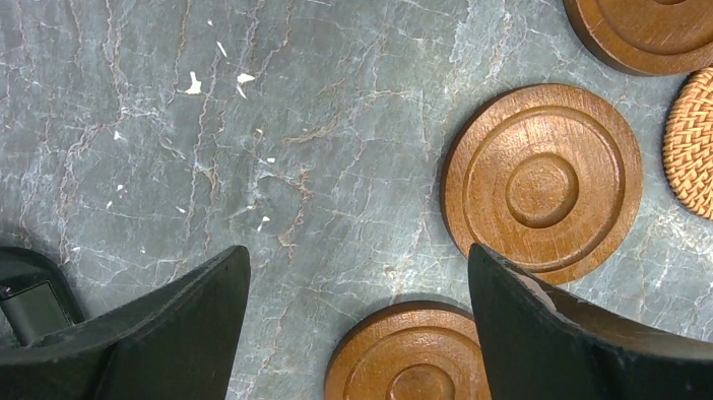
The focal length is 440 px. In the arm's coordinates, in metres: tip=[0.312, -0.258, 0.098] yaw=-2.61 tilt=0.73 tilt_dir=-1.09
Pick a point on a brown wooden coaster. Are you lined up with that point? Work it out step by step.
Brown wooden coaster: pixel (407, 391)
Going straight down, the gripper lands at: (350, 209)
Gap right in the image ≈ 0.032 m
Gap up in the image ≈ -0.107 m
Image right, in the arm's axes = (cos(yaw), sin(yaw)) = (cos(-2.61), sin(-2.61)) = (-0.862, -0.507)
Image up, in the arm's axes = (-sin(yaw), cos(yaw)) = (0.507, -0.862)
Move = gap right × image right + gap up × image up = 0.032 × (-0.862, -0.507) + (-0.107) × (0.507, -0.862) = (-0.082, 0.076) m
Target = tip + move = (0.312, -0.258) + (-0.082, 0.076) = (0.230, -0.182) m
Distance to move = √((-0.082)² + 0.076²) = 0.112 m
Lined up (within 0.02 m)? 0.112 ≥ 0.02, so no
